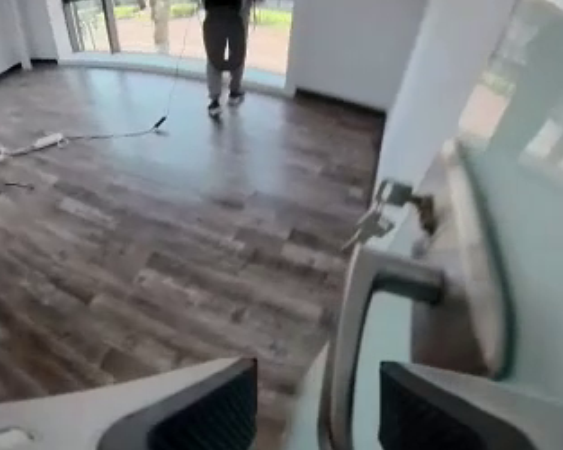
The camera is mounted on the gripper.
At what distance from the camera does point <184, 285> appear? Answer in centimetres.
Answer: roughly 127.5 cm
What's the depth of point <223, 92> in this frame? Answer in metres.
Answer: roughly 2.499 m
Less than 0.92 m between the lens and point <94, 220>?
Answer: no
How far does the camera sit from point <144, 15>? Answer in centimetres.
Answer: roughly 277.5 cm
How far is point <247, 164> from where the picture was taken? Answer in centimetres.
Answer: roughly 188.4 cm
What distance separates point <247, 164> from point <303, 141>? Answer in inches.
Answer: roughly 20.6 in
